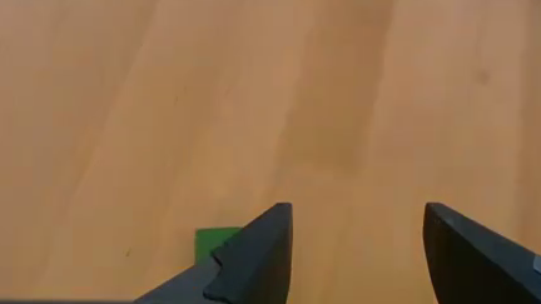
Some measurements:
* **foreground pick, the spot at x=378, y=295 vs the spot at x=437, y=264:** spot at x=437, y=264
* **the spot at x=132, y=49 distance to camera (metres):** 0.26
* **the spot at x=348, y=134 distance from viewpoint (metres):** 0.25
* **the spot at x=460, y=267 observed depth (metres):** 0.08
